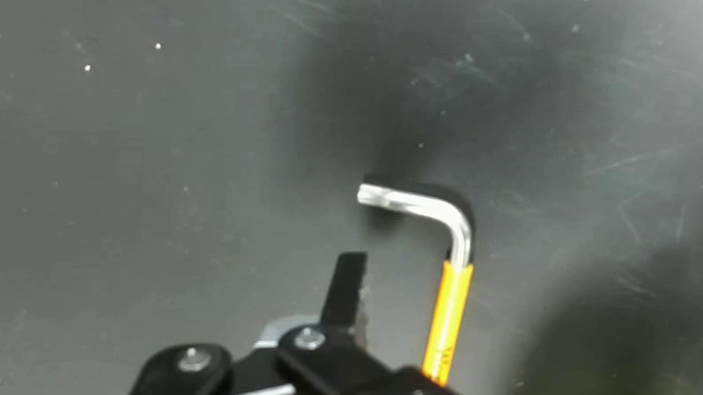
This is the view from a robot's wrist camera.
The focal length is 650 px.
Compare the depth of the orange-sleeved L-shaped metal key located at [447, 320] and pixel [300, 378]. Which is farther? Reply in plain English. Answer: Of the orange-sleeved L-shaped metal key located at [447, 320] and pixel [300, 378], the more distant from the viewpoint is the orange-sleeved L-shaped metal key located at [447, 320].
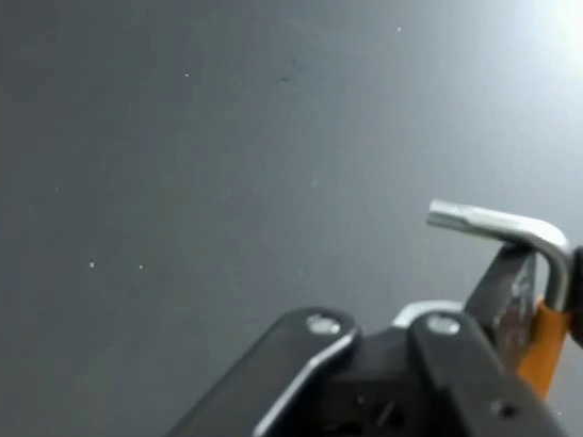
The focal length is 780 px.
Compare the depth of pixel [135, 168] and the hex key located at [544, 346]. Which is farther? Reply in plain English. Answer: Of pixel [135, 168] and the hex key located at [544, 346], the more distant from the viewpoint is pixel [135, 168].
